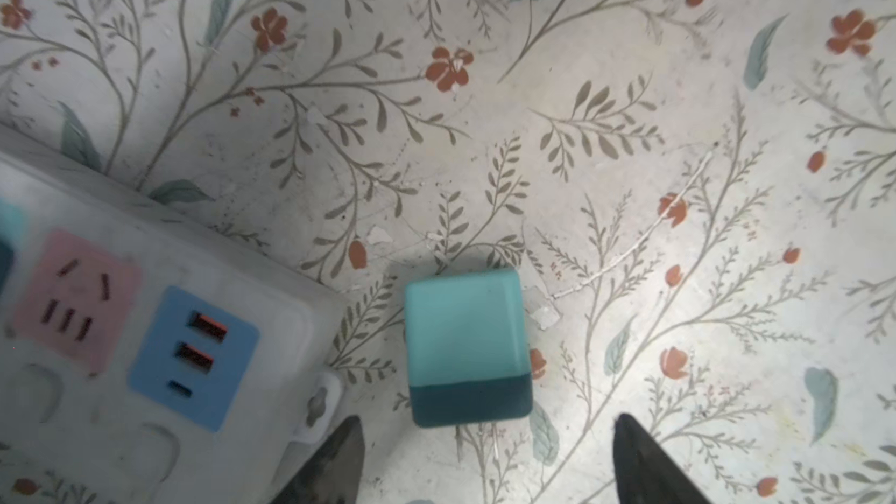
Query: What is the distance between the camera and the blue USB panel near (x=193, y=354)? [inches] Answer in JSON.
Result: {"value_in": 4.5}
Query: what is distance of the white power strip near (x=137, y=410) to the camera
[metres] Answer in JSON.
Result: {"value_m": 0.115}
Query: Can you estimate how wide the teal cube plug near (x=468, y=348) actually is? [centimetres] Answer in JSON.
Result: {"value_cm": 4.0}
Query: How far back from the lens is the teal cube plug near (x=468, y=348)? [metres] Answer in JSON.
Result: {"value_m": 0.121}
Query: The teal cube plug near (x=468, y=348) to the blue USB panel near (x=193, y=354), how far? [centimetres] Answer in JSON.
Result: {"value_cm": 8.8}
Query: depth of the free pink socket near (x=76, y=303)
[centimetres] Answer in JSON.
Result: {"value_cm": 11.6}
